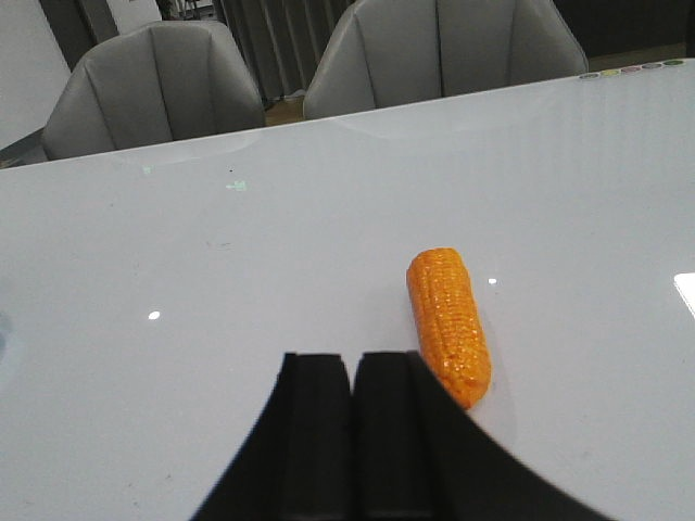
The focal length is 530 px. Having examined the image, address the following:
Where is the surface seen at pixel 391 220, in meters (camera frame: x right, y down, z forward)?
(0.047, -0.027, 0.530)

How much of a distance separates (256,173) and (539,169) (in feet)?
1.180

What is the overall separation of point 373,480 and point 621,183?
1.643 ft

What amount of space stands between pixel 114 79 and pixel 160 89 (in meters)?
0.094

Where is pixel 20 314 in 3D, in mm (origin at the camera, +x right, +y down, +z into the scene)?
(-310, 63, 516)

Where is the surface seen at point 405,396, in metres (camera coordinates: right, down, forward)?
(0.012, 0.028, 0.101)

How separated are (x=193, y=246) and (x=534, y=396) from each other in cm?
38.0

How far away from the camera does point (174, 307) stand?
1.541 ft

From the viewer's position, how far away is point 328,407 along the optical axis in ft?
0.320

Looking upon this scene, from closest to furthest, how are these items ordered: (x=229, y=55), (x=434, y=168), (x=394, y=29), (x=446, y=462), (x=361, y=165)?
(x=446, y=462) → (x=434, y=168) → (x=361, y=165) → (x=394, y=29) → (x=229, y=55)

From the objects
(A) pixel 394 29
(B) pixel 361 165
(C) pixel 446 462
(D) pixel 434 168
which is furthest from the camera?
(A) pixel 394 29

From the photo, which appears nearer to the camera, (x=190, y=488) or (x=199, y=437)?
(x=190, y=488)

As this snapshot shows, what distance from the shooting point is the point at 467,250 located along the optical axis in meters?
0.459

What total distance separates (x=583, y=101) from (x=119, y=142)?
0.951m

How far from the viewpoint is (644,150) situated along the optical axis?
1.818 feet

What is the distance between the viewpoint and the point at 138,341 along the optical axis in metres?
0.437

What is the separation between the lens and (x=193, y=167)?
0.791 meters

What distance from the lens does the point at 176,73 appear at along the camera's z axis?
3.834 ft

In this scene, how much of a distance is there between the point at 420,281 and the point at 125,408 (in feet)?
0.725

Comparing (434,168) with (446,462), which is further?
(434,168)

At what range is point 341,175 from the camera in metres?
0.656

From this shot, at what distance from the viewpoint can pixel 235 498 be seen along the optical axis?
2.96 inches

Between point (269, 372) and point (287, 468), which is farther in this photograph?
point (269, 372)
